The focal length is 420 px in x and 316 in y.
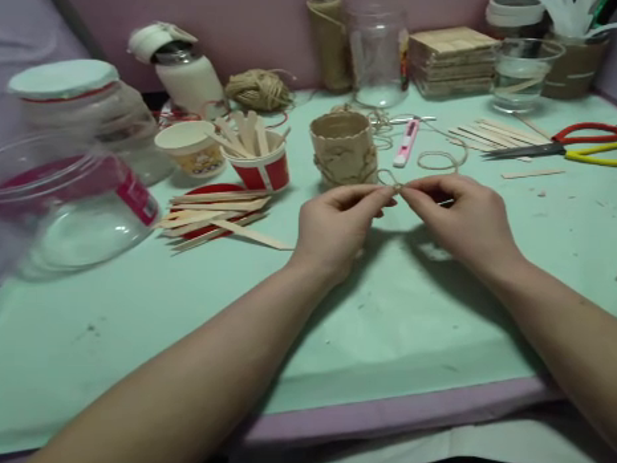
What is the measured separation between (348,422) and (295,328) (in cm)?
9.4

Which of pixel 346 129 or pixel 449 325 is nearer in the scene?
pixel 449 325

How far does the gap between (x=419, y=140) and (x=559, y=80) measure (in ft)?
0.86

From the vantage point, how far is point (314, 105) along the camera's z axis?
0.65m

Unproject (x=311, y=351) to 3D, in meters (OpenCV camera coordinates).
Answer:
(0.006, 0.125, 0.374)

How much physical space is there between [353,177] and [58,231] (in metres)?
0.35

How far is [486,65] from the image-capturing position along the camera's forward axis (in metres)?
0.56

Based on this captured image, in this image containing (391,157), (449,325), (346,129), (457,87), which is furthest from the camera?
(457,87)

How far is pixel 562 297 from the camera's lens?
0.30m

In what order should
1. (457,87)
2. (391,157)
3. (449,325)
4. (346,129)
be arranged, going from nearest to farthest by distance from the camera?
(449,325), (346,129), (391,157), (457,87)

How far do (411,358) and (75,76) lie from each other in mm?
481

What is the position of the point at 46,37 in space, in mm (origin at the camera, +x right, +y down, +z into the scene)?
(-344, -337, 543)

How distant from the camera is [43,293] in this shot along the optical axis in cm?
47.6

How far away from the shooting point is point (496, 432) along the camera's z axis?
1.142 ft

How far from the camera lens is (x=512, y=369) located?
0.34 meters

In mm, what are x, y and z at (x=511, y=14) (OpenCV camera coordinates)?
(300, -425, 520)

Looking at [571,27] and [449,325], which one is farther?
[571,27]

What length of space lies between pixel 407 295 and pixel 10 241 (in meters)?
0.41

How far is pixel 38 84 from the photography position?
0.43 m

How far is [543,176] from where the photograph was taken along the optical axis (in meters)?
0.46

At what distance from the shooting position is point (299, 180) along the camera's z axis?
53.1cm

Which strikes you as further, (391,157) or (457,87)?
(457,87)

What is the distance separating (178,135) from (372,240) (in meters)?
0.28
